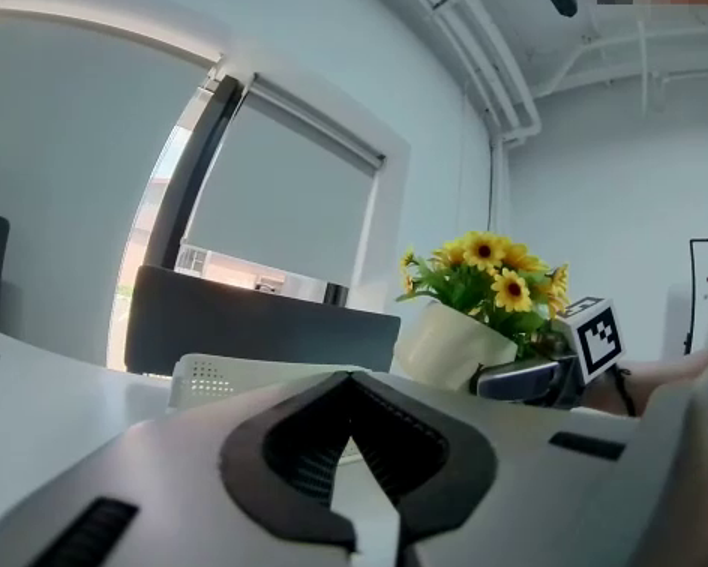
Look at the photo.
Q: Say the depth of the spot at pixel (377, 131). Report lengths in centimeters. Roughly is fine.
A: 86cm
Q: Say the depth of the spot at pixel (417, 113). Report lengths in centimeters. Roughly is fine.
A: 96cm
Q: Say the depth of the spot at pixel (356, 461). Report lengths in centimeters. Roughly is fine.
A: 20cm
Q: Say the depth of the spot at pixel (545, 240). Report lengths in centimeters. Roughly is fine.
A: 148cm
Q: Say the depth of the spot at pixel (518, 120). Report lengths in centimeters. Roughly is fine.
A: 142cm
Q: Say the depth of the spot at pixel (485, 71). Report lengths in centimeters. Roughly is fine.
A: 108cm
